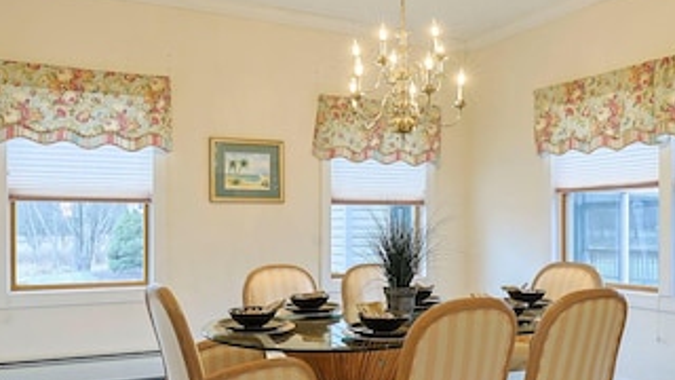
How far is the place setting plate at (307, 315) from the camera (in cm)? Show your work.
Endpoints: (280, 313), (341, 312)
True size ≈ 29.1 cm
Apparent size = sqrt((341 - 280)^2 + (313 - 312)^2) = 61 px
Focal length ≈ 650 px
Depth = focal length * true size / apparent size = 650 * 29.1 / 61 = 310.1 cm
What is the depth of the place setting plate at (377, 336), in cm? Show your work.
Endpoints: (345, 331), (406, 333)
True size ≈ 23.6 cm
Apparent size = sqrt((406 - 345)^2 + (333 - 331)^2) = 61 px
Depth = focal length * true size / apparent size = 650 * 23.6 / 61 = 251.5 cm
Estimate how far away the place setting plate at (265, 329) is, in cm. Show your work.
Endpoints: (218, 326), (295, 326)
True size ≈ 31.5 cm
Apparent size = 295 - 218 = 77 px
Depth = focal length * true size / apparent size = 650 * 31.5 / 77 = 265.9 cm
